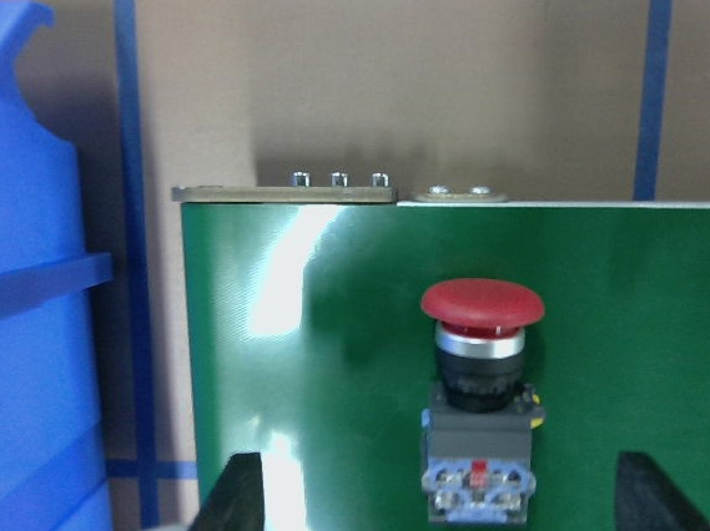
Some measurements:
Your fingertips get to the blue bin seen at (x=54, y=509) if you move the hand 16cm left, 6cm down and 8cm forward.
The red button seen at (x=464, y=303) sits 20cm from the camera.
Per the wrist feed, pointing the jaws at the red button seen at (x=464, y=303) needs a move up.
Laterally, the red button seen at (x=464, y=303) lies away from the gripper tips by 1cm right.
